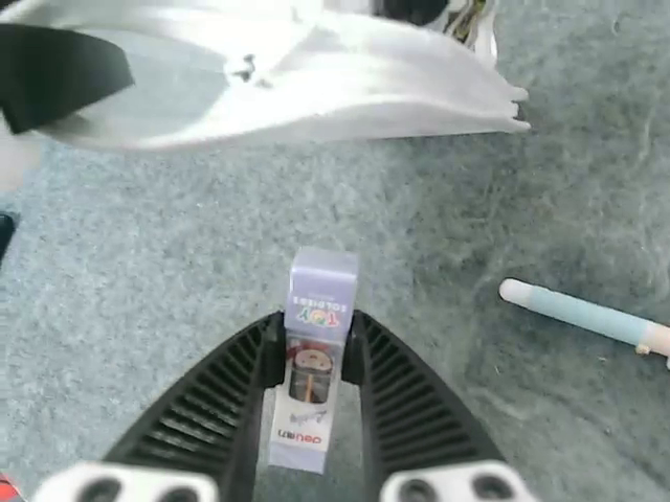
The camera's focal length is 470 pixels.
How much is the width of the small box in centimeters?
Answer:
1.5 cm.
What's the camera depth reading for the small box in centimeters?
Answer:
12.1 cm.
How long is the small box please in centimeters?
Answer:
6.7 cm.
